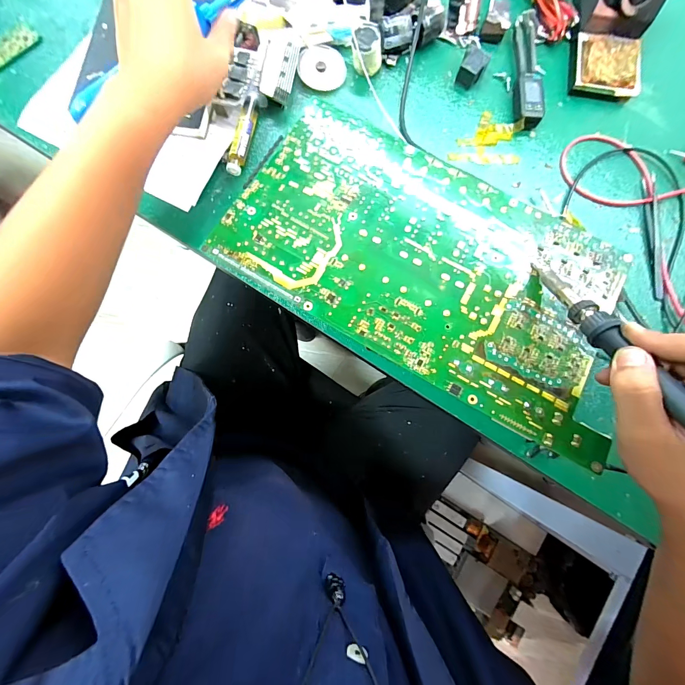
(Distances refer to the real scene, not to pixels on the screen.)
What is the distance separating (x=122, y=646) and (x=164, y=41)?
364mm

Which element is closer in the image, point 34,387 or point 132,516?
point 132,516

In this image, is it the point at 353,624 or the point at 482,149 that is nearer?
the point at 353,624

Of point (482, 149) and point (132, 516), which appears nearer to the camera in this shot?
point (132, 516)

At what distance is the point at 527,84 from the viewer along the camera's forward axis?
35.2 cm

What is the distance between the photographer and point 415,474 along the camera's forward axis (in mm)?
479

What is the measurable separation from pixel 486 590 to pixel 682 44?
1102 mm

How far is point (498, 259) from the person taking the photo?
28.8 cm

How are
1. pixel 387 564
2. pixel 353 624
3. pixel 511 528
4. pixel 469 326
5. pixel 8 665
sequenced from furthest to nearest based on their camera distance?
pixel 511 528 → pixel 469 326 → pixel 387 564 → pixel 353 624 → pixel 8 665

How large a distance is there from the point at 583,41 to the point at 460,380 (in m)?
0.426

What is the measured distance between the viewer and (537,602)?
991mm

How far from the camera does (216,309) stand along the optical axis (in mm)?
518

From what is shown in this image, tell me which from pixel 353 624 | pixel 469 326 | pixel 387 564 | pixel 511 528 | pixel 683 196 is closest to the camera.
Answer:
pixel 353 624

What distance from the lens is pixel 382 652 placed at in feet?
0.584

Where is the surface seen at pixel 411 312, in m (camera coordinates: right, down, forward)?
(0.059, -0.026, 0.275)

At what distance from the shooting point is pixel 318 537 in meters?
0.247

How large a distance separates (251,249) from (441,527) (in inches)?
32.62

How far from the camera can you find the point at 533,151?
1.173 feet

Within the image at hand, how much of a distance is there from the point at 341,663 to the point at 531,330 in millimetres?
258

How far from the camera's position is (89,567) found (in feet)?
0.438

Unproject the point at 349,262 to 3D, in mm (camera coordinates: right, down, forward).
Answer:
(6, -71, 286)

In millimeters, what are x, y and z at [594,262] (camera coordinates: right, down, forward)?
(228, -73, 289)

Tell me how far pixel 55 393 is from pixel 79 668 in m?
0.157
